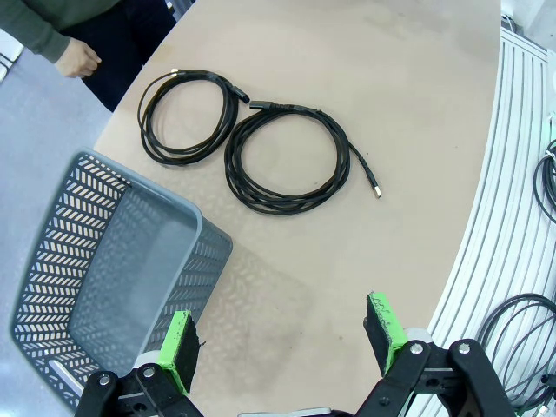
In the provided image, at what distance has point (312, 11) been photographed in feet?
1.593

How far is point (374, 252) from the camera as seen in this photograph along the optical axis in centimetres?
38.2

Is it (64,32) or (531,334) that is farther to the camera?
(64,32)

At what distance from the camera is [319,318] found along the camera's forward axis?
0.371 metres

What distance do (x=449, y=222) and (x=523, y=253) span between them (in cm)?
17.0

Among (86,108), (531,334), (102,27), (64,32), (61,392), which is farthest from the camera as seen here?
(86,108)

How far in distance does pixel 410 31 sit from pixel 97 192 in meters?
0.584

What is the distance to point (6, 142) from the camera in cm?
153.4

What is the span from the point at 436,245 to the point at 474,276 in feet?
0.353

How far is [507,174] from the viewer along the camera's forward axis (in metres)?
0.425

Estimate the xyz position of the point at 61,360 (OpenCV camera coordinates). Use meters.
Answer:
(-0.310, 0.214, 0.353)

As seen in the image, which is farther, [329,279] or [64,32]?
[64,32]

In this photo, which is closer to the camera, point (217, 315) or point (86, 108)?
point (217, 315)

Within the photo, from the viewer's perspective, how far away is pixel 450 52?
0.441m

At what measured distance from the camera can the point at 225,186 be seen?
424mm

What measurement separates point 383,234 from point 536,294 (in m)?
0.280

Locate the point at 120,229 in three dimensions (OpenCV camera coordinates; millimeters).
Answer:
(-238, 23, 453)

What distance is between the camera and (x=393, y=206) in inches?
15.44

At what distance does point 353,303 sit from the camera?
1.216 ft

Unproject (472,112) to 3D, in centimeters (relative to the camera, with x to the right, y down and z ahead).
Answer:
(31.6, -16.3, 41.1)

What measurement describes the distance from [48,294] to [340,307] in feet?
1.372

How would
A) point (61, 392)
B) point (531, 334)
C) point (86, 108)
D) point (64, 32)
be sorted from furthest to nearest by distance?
1. point (86, 108)
2. point (64, 32)
3. point (531, 334)
4. point (61, 392)

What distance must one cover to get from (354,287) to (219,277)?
0.566 ft
